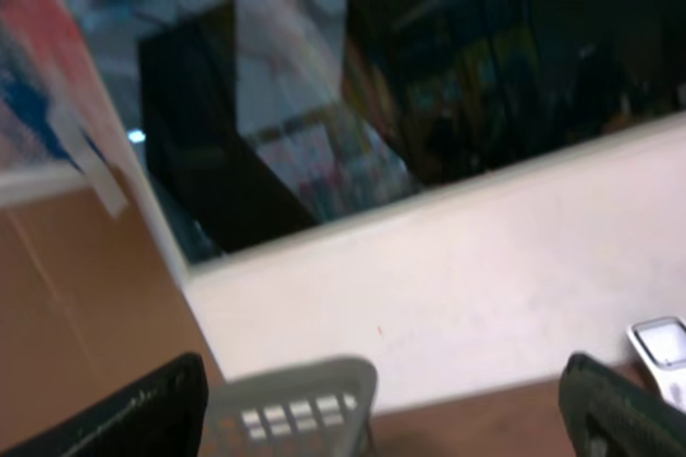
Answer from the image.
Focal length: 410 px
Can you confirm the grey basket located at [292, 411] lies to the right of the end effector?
nope
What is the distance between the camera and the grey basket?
approx. 47.9 centimeters
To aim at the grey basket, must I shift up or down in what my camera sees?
down
